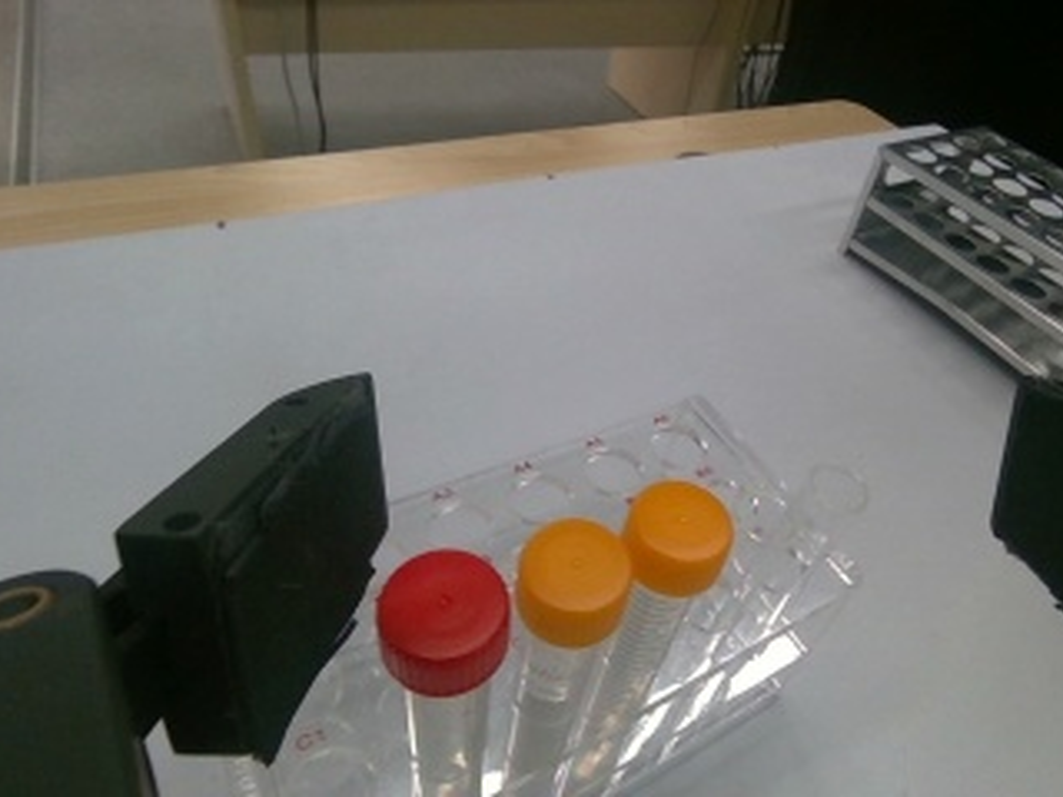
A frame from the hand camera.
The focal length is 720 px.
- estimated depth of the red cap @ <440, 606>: 11cm.
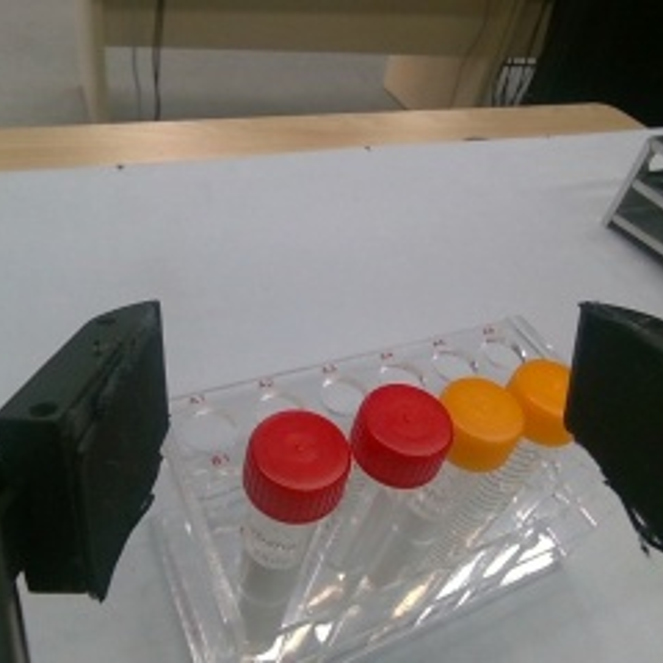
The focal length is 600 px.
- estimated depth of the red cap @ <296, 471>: 12cm.
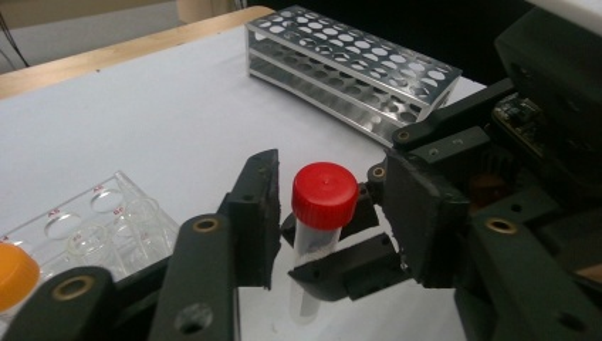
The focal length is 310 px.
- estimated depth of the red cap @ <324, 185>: 10cm.
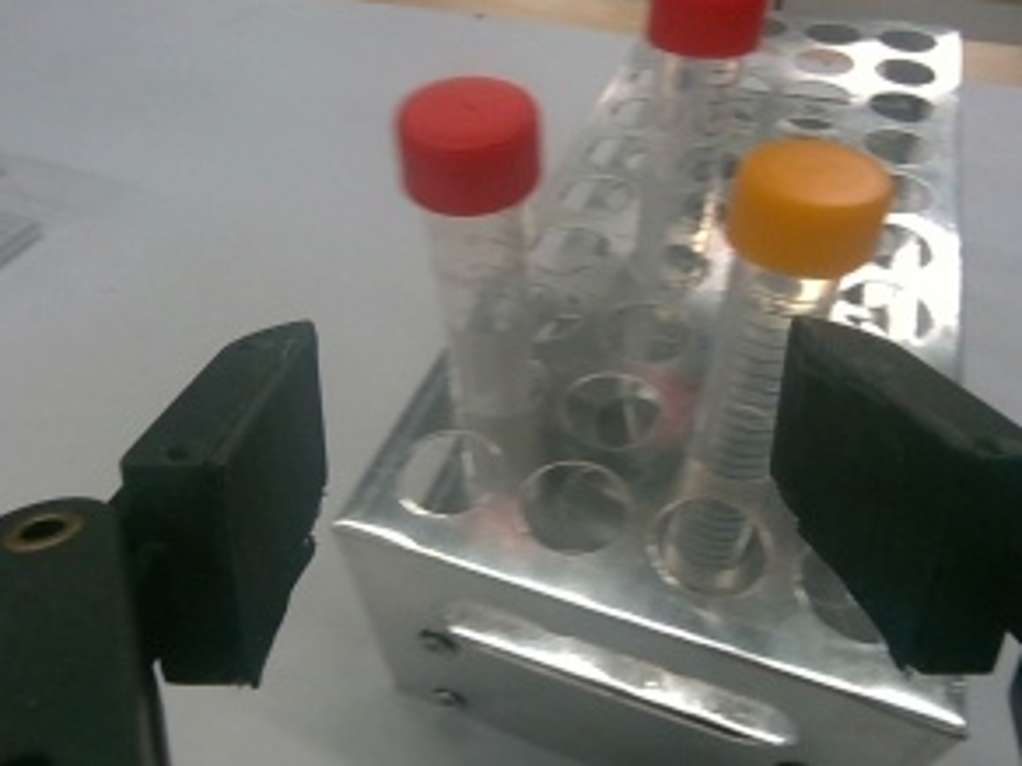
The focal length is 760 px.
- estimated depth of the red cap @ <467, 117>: 11cm.
